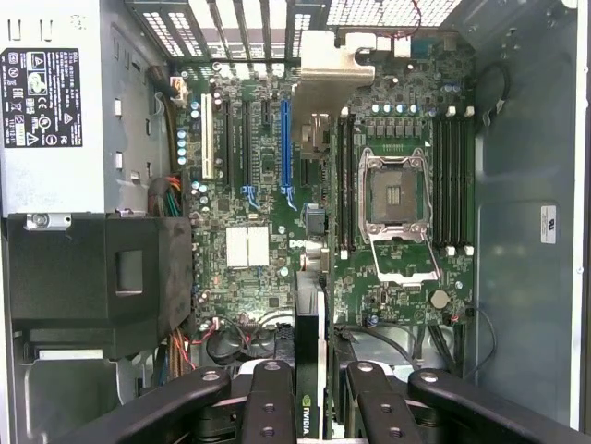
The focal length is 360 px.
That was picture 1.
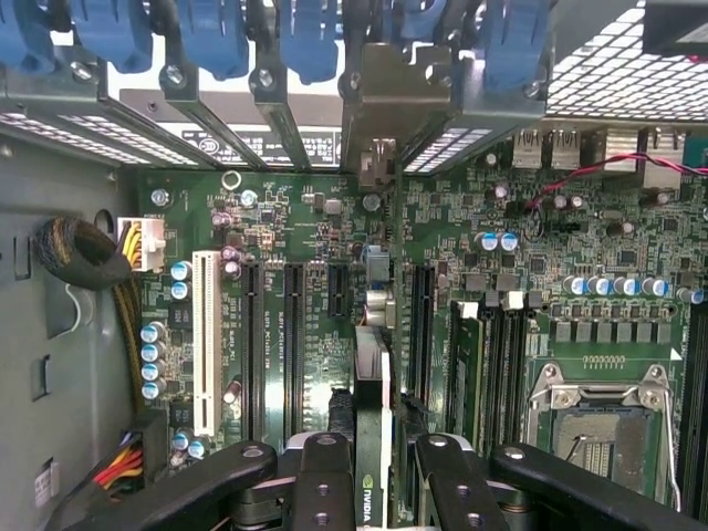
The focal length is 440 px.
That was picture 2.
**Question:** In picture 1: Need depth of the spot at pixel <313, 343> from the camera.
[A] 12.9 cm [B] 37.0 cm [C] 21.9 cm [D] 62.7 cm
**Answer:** [A] 12.9 cm

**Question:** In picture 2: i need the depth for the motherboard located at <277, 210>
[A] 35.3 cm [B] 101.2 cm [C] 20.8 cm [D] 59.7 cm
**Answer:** [C] 20.8 cm

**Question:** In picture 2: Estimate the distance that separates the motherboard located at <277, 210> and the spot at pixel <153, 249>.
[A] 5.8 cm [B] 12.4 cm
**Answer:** [A] 5.8 cm

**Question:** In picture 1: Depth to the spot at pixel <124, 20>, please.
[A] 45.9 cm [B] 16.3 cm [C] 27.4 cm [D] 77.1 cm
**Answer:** [C] 27.4 cm

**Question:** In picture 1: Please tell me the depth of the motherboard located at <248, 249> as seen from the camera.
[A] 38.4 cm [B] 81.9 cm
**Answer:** [A] 38.4 cm

